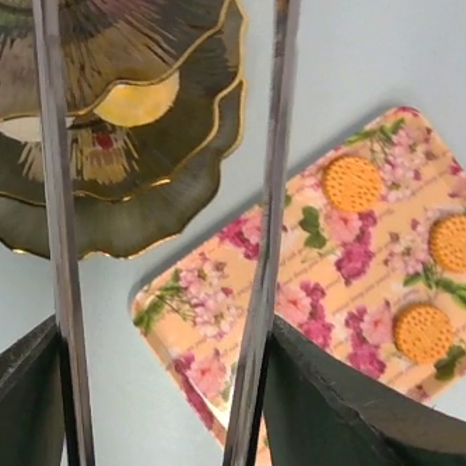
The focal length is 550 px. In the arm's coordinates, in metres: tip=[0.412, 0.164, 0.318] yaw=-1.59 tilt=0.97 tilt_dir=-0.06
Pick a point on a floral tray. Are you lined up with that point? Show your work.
Floral tray: at (353, 269)
Going straight down, the gripper lands at: (149, 313)
Offset right in the image ≈ 0.169 m
Offset up in the image ≈ 0.035 m
Image right, in the arm's axes = (cos(yaw), sin(yaw)) = (cos(-1.59), sin(-1.59)) = (-0.019, -1.000)
Image up, in the arm's axes = (-sin(yaw), cos(yaw)) = (1.000, -0.019)
Move = offset right × image right + offset up × image up = 0.169 × (-0.019, -1.000) + 0.035 × (1.000, -0.019) = (0.032, -0.170) m
Goal = tip + move = (0.412, 0.164) + (0.032, -0.170) = (0.444, -0.006) m
Distance to move = √(0.032² + (-0.170)²) = 0.173 m
Lined up (within 0.02 m)? 0.173 ≥ 0.02, so no
